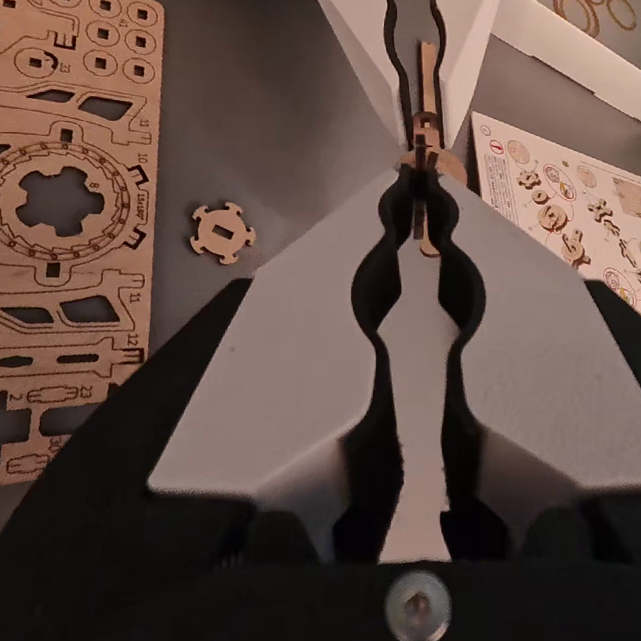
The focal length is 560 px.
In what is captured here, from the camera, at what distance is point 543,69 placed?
29.4 centimetres

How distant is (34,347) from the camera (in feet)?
0.616

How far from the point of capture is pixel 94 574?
0.067m

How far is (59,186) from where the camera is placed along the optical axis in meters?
0.195

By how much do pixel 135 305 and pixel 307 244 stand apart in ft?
0.356

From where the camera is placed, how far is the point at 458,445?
0.079 meters

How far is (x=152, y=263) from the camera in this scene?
7.92 inches

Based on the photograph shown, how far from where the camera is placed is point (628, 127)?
0.318 m

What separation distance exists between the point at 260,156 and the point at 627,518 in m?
0.193

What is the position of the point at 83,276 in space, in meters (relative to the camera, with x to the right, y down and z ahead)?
(-0.072, -0.016, 0.194)

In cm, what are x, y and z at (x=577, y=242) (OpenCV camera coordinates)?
(13.3, -4.0, 26.7)

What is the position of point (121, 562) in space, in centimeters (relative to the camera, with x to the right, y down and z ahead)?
(-1.9, 2.4, 6.8)

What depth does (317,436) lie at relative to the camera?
0.074m

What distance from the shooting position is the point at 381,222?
108 mm

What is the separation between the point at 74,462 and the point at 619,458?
6.5cm
